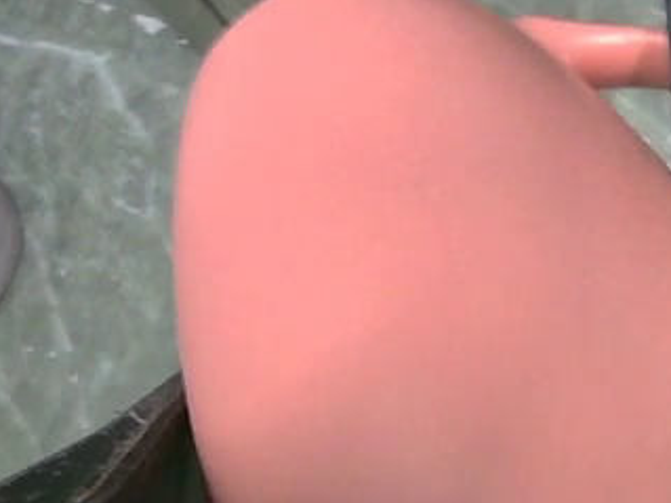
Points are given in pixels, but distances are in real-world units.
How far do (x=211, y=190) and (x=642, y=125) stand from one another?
31.4 cm

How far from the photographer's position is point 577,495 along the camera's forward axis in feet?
0.254

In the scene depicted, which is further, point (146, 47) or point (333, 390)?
point (146, 47)

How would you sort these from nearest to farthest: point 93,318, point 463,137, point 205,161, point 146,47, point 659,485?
point 659,485 < point 463,137 < point 205,161 < point 93,318 < point 146,47

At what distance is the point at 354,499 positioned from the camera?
8.7 cm

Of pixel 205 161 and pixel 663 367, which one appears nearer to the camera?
pixel 663 367

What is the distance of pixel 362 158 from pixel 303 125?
11 millimetres

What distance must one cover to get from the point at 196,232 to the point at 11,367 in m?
0.378

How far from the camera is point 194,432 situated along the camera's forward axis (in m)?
0.114

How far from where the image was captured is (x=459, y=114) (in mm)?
103

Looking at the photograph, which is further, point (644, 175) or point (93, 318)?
point (93, 318)

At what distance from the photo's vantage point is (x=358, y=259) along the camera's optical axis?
0.097 metres

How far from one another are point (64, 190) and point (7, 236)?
41 mm

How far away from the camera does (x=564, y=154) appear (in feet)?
0.327

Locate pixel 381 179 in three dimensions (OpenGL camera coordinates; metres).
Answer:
(0.006, 0.009, -0.101)

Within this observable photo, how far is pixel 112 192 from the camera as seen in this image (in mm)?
468

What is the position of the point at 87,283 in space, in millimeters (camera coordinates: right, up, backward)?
(-136, -18, -455)

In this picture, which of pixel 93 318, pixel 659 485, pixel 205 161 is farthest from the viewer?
pixel 93 318

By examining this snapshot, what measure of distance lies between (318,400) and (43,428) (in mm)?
385

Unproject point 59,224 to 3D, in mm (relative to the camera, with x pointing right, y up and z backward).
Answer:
(-156, 15, -473)

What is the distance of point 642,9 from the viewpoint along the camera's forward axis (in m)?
0.400

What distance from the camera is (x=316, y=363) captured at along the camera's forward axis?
0.094 m
